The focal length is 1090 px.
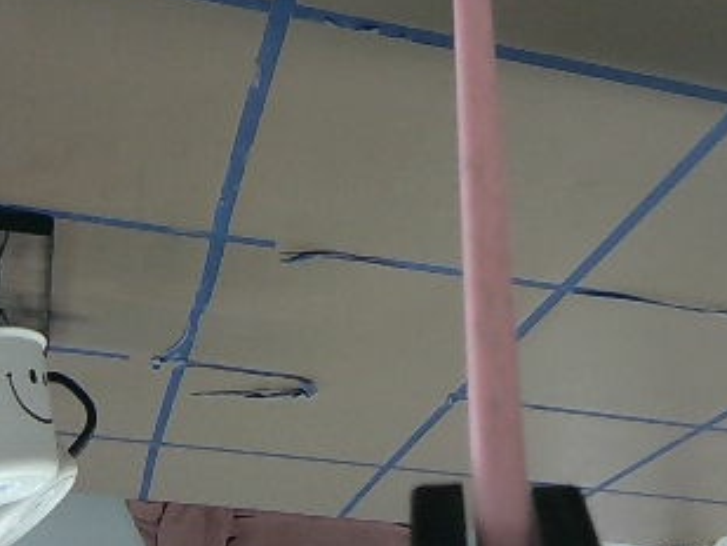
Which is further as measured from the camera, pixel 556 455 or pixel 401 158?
pixel 556 455

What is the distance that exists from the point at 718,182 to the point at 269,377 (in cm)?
44.9

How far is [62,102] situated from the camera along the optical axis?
0.560 metres

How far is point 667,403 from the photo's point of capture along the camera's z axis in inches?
37.62

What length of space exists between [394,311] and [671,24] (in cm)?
36.1

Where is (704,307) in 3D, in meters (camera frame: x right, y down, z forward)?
(0.241, 0.024, 0.764)

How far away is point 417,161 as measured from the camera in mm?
599

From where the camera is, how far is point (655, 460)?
1.111 meters

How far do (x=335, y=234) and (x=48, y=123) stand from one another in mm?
189

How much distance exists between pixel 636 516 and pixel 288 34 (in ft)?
3.283

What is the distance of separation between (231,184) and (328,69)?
0.132 meters

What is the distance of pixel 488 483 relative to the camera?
145mm

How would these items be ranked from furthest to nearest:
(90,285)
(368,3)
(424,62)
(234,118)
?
1. (90,285)
2. (234,118)
3. (424,62)
4. (368,3)

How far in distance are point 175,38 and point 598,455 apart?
0.747m

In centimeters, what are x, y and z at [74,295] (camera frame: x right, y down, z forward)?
(-20.3, 1.5, 78.5)

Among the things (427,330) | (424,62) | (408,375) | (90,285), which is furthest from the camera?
(408,375)

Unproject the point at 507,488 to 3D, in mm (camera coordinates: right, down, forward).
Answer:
(19, 28, 144)

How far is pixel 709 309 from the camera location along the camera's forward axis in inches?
30.23

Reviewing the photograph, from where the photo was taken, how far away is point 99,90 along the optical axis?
21.61 inches

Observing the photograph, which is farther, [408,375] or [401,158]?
[408,375]

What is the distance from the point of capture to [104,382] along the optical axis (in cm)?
95.6

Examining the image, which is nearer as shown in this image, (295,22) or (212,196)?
(295,22)

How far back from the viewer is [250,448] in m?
1.121
